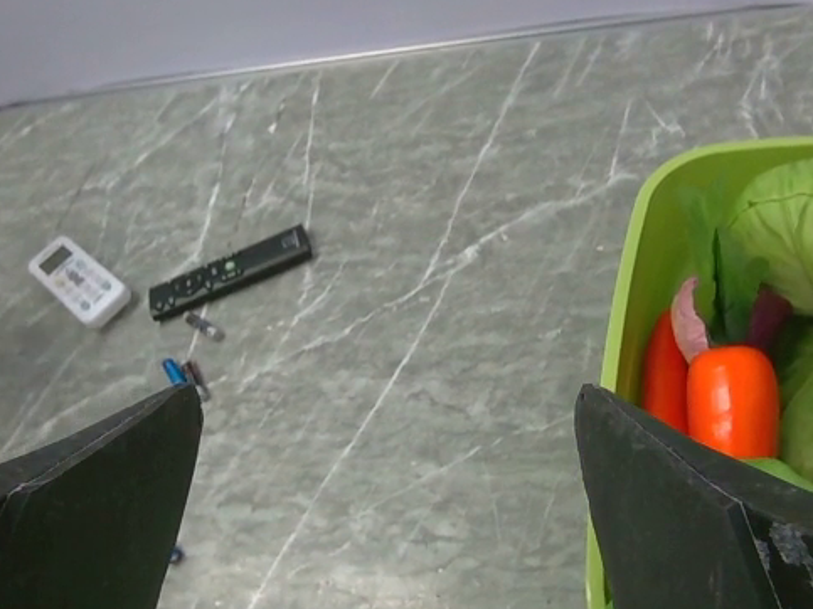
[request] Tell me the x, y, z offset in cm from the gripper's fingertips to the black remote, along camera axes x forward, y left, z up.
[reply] (43.0, 10.2, 7.8)
